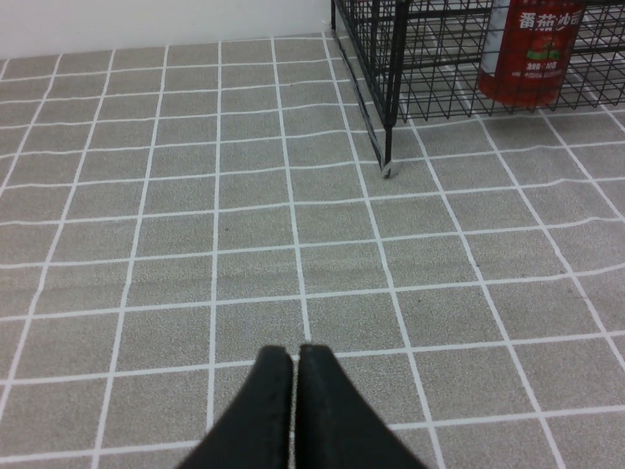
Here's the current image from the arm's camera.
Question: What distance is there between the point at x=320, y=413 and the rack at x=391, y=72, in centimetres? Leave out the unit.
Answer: 27.8

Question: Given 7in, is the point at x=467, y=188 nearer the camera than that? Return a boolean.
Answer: false

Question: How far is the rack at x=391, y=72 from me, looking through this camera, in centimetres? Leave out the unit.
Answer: 33.5

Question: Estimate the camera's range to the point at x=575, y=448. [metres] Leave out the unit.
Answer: 0.252

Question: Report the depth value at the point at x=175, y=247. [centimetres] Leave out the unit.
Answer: 33.8

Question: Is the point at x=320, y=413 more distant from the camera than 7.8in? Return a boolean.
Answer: false

